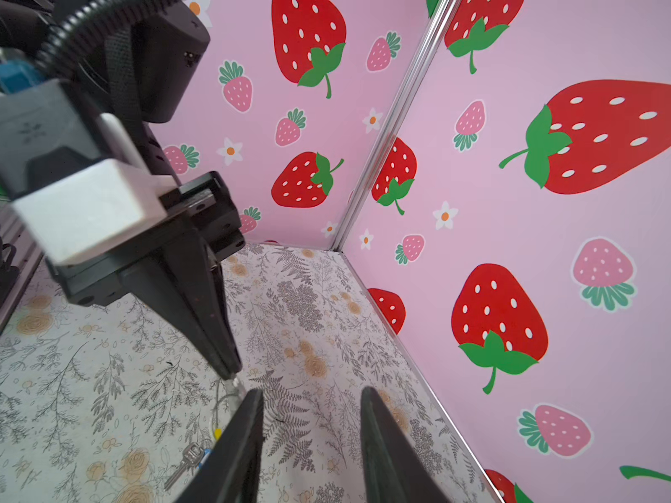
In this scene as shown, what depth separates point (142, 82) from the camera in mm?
152

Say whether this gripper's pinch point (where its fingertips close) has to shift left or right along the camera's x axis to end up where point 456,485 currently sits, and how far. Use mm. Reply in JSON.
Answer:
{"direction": "right", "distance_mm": 205}

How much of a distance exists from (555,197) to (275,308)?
21.77 inches

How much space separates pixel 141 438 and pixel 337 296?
48.8cm

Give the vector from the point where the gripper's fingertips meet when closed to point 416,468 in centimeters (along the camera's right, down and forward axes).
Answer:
(2.7, -0.4, -3.0)

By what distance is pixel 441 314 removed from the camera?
0.658 metres

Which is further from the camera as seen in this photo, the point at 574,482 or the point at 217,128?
the point at 217,128

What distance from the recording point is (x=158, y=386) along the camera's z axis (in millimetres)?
397

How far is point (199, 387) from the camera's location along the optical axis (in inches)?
16.58

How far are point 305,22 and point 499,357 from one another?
74.4 centimetres

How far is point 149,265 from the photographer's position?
0.479ft

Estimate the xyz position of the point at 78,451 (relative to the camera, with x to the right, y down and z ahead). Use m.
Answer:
(-0.301, 0.219, 0.308)

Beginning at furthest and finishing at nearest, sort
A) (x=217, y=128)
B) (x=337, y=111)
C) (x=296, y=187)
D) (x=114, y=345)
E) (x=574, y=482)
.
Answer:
(x=296, y=187)
(x=337, y=111)
(x=217, y=128)
(x=574, y=482)
(x=114, y=345)

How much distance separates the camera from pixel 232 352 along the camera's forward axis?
6.30 inches

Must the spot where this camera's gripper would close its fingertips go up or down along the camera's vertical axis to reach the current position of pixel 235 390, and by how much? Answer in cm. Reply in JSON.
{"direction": "down", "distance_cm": 15.6}

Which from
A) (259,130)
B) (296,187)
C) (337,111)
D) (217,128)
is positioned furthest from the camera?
(296,187)

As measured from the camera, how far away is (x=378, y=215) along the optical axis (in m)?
0.853

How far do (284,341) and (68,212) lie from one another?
1.699 ft

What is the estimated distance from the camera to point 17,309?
38.9cm

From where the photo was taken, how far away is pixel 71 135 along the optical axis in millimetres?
75

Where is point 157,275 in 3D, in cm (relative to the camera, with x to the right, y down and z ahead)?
(-9.8, 1.2, 14.8)

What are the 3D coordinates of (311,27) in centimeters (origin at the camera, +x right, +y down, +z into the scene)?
(-5.4, -45.9, 60.4)

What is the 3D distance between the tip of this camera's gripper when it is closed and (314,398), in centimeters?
44.3

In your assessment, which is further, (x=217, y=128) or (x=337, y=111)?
(x=337, y=111)

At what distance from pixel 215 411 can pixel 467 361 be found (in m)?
0.484

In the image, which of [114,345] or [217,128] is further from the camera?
[217,128]

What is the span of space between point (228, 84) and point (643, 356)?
0.818 metres
